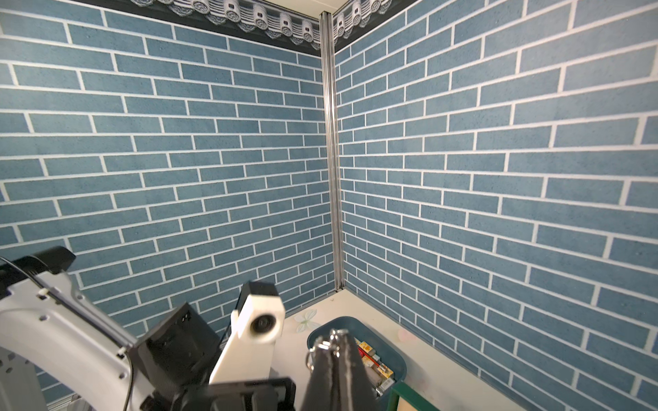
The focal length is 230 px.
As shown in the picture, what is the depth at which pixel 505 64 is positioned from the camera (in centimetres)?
42.6

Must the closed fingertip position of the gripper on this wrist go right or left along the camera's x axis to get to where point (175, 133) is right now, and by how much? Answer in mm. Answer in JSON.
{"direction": "left", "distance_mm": 407}

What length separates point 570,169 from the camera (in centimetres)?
38.5

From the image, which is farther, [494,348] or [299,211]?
[299,211]

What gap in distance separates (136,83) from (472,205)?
0.817m

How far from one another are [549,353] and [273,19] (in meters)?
1.030

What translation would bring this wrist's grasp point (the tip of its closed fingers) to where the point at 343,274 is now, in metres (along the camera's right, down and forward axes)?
(0.048, 0.198, 0.901)

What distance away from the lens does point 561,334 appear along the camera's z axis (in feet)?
1.422

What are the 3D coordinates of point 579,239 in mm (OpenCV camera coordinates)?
(419, 41, 391)

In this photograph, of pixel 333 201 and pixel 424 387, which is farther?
pixel 333 201

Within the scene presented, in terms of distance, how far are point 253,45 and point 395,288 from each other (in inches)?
32.55

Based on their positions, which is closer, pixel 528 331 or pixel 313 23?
pixel 528 331

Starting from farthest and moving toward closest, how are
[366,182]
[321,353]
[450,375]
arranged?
[366,182] > [450,375] > [321,353]

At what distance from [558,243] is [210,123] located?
2.717ft

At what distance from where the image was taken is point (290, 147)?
0.794 metres

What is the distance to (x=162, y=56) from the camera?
557mm

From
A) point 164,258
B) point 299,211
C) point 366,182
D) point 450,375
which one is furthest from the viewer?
point 299,211

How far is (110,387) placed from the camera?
232mm

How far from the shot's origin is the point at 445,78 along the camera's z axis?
1.691 feet

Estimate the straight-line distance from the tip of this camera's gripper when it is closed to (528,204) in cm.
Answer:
51.1

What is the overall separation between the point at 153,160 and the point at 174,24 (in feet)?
1.022

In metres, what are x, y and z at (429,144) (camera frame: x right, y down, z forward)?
(0.243, -0.160, 0.575)

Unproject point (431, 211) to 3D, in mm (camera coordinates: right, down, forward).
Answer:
(261, -5, 608)

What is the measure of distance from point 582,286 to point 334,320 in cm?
53.9

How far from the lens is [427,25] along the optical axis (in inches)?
20.67

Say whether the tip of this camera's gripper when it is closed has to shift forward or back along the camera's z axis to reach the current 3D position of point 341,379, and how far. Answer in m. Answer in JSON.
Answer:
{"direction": "back", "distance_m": 0.024}

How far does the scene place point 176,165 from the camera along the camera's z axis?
610 mm
